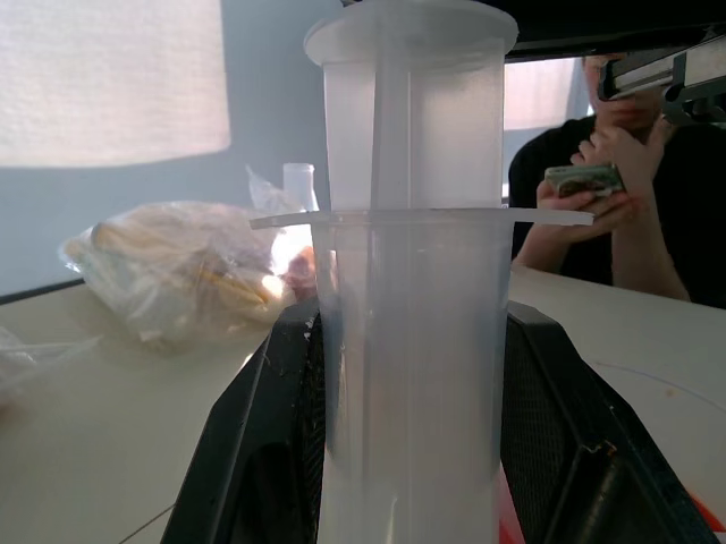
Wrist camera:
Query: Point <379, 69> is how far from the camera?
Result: It's about 7.8 cm away.
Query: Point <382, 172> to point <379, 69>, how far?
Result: Around 1.8 cm, point to point.
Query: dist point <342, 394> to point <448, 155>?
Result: Best guess: 4.8 cm.
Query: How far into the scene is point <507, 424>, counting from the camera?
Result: Approximately 8.2 cm.
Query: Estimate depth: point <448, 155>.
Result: 8.0 cm from the camera.
